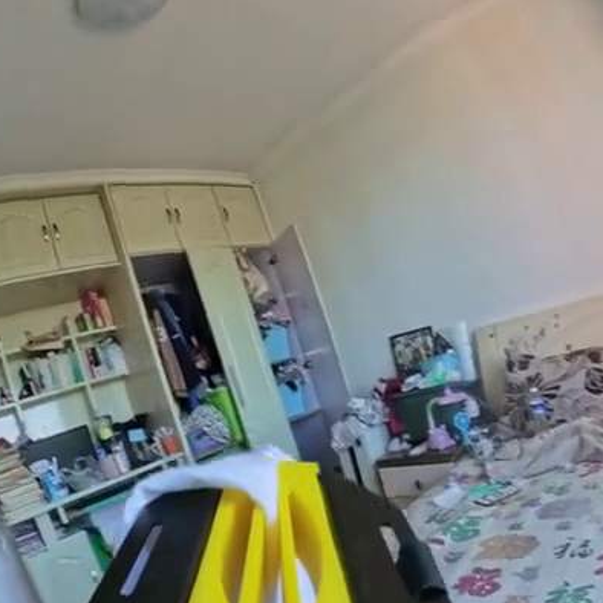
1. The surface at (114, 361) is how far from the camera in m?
2.84 m
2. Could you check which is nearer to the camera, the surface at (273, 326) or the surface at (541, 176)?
the surface at (541, 176)
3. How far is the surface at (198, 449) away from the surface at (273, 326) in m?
1.16 m
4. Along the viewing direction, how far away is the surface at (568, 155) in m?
2.01 m
